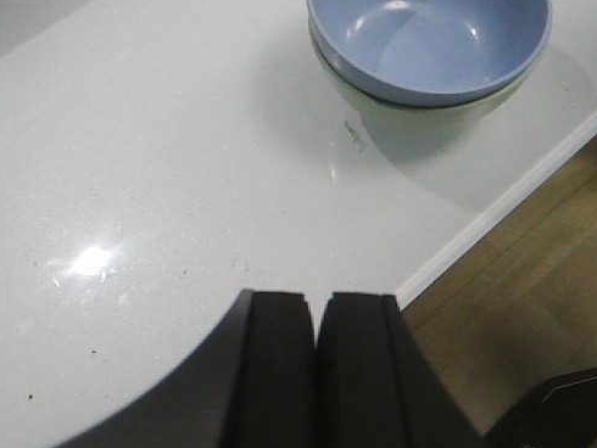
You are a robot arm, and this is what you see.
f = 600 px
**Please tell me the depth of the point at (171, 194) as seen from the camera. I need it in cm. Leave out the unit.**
36.6

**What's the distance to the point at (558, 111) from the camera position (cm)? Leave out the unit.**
35.9

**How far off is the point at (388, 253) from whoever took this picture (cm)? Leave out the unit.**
33.5

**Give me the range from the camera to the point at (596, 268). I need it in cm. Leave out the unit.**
108.5

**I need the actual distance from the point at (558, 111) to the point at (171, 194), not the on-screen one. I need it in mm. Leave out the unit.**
242

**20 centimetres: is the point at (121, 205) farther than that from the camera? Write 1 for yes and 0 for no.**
1

